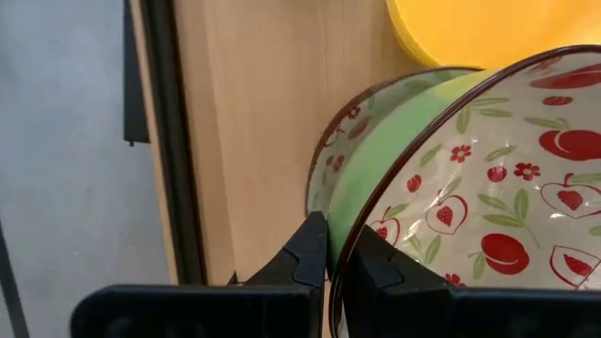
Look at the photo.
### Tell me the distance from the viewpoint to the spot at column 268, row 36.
217 millimetres

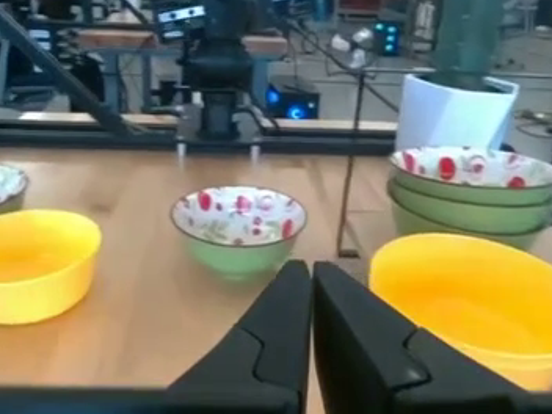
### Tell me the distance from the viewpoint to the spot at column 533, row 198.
345 millimetres

